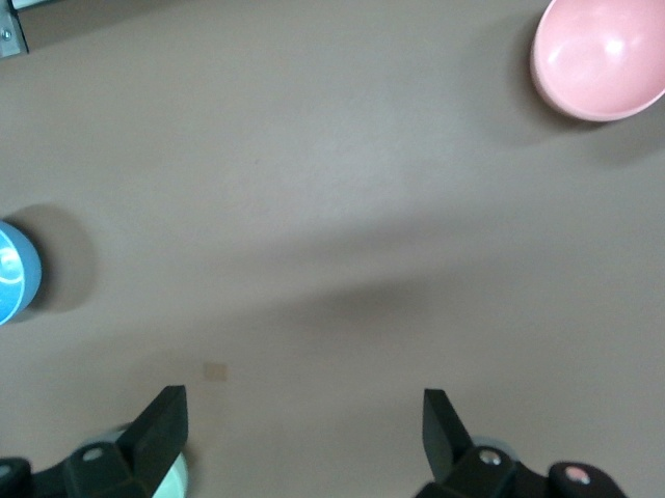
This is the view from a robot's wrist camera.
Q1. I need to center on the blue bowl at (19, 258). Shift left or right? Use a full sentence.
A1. With the gripper as reference, the blue bowl at (19, 258) sits to the left.

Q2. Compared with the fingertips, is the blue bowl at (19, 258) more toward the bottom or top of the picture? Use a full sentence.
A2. The blue bowl at (19, 258) is closer to the top edge than the fingertips.

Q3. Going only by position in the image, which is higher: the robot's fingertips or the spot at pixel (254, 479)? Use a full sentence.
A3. The robot's fingertips are higher in the image.

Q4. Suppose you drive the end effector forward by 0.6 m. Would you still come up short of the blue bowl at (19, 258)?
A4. No

